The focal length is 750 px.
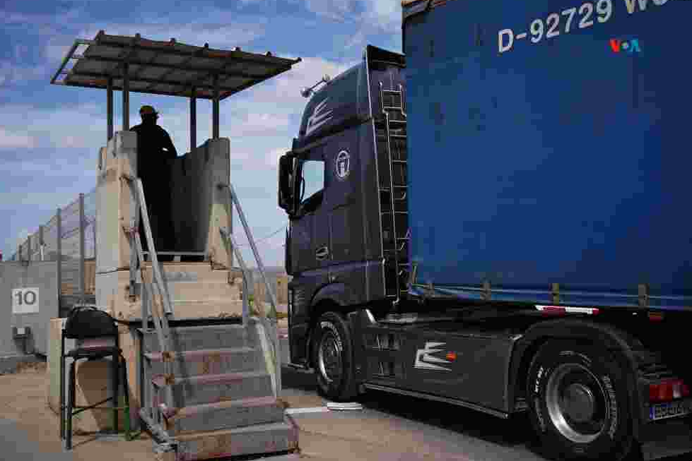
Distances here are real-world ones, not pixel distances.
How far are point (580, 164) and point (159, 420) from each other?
4305 millimetres

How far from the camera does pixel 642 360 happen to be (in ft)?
18.1

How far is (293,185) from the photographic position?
34.0ft

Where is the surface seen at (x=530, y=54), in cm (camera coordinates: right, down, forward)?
(159, -152, 646)

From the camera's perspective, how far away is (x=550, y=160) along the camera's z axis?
6.31 metres

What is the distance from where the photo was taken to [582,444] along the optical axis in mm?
5942

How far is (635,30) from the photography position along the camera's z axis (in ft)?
18.4

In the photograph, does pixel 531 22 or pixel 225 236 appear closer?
pixel 531 22

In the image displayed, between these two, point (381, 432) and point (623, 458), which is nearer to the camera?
point (623, 458)

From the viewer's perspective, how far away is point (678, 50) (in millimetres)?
5346

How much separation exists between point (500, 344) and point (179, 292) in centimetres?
374

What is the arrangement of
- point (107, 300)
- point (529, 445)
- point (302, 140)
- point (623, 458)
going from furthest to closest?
point (302, 140)
point (107, 300)
point (529, 445)
point (623, 458)

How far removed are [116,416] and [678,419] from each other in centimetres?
521

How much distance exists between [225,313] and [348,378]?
5.85 ft

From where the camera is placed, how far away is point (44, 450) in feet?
22.2

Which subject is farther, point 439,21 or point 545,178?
point 439,21

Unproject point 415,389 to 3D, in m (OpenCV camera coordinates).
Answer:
(0.74, 1.68, 7.92)

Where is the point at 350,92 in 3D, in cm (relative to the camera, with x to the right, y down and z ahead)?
(5, -170, 920)

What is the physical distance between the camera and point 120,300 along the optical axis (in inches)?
321

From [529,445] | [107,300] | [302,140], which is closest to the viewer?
[529,445]

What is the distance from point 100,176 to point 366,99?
11.2 feet

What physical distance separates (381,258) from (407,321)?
78cm

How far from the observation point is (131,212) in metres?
8.50
